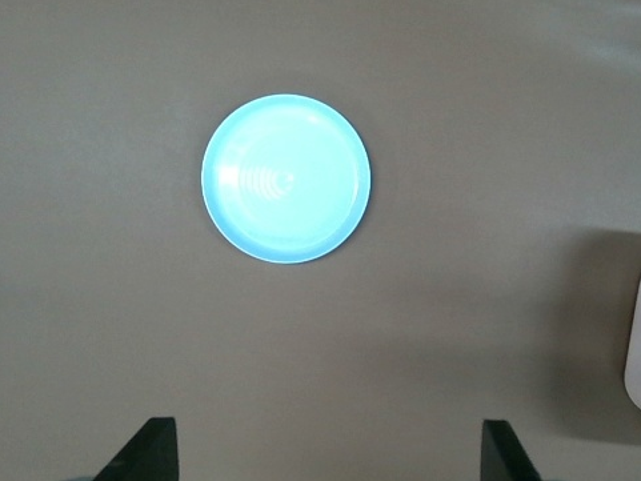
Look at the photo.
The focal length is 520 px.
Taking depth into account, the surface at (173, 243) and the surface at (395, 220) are 0.252 meters apart.
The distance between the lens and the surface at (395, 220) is 0.591 meters.
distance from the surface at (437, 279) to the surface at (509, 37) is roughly 0.290 meters
